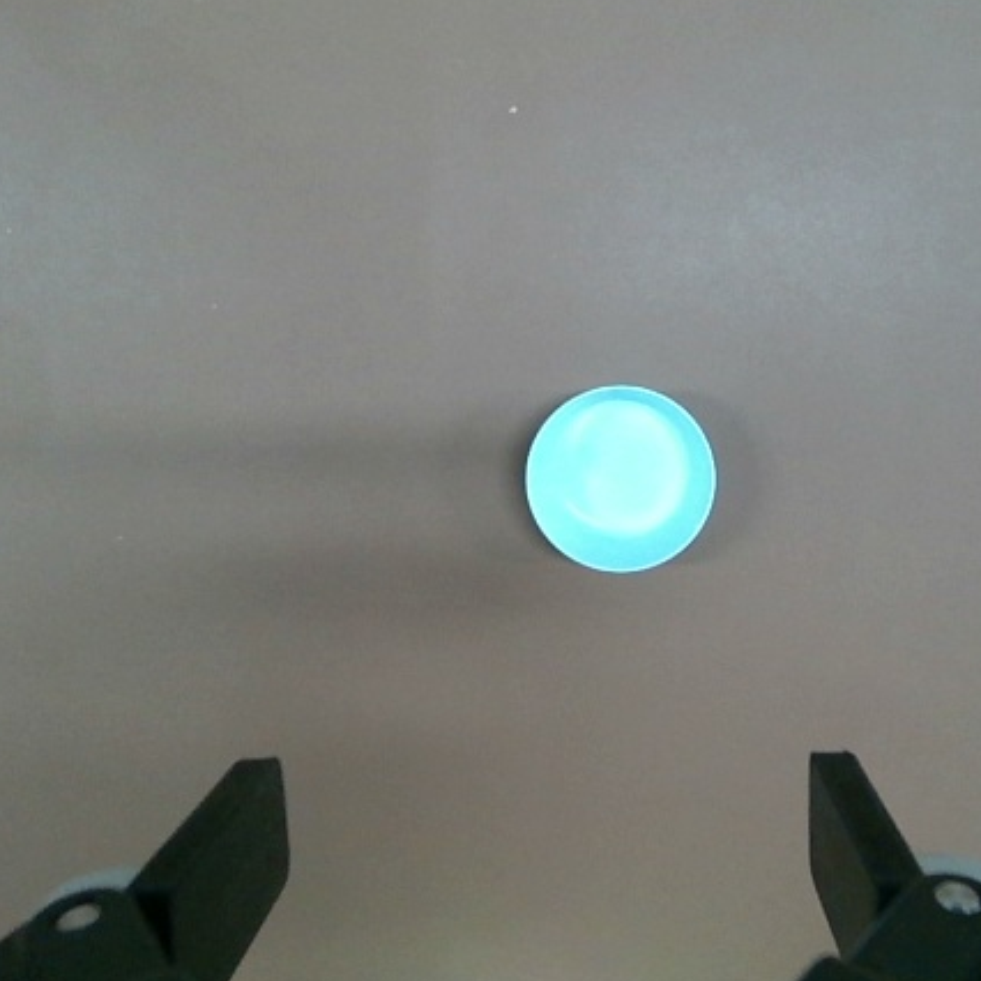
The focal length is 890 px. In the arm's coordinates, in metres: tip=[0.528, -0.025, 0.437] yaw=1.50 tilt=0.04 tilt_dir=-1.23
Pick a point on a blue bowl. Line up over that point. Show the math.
Blue bowl: at (620, 482)
Going straight down, the gripper lands at: (606, 449)
Gap right in the image: about 0.010 m
Gap up in the image: about -0.022 m
Image right, in the arm's axes = (cos(yaw), sin(yaw)) = (cos(1.50), sin(1.50)) = (0.071, 0.997)
Image up, in the arm's axes = (-sin(yaw), cos(yaw)) = (-0.997, 0.071)
Move = gap right * image right + gap up * image up = 0.010 * (0.071, 0.997) + (-0.022) * (-0.997, 0.071) = (0.023, 0.008) m
New position = tip + move = (0.528, -0.025) + (0.023, 0.008) = (0.551, -0.017) m
Distance to move = sqrt(0.023^2 + 0.008^2) = 0.024 m
Lined up to begin with (within 0.02 m)? 0.024 >= 0.02, so no
